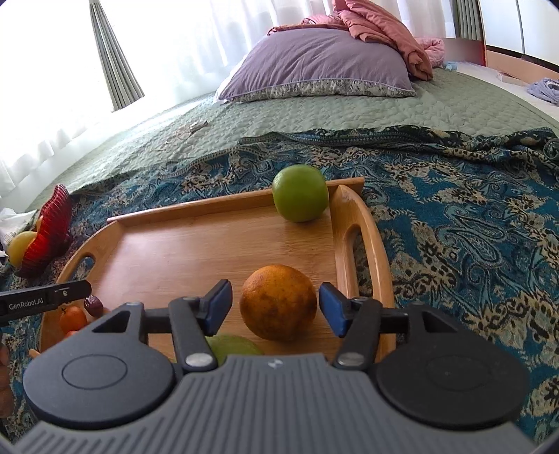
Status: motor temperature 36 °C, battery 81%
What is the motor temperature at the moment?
36 °C
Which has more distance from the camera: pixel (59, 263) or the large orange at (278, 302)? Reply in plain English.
It's pixel (59, 263).
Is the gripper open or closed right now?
It's open.
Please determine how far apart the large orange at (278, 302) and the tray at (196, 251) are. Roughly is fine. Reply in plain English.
It's about 6 inches.
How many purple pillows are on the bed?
There is one purple pillow.
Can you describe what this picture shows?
A black gripper reaches over a wooden tray holding fruit, set on a dark patterned cloth on a bed with a pillow and curtains behind it.
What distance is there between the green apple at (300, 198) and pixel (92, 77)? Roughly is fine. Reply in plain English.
Best guess: 67 inches.
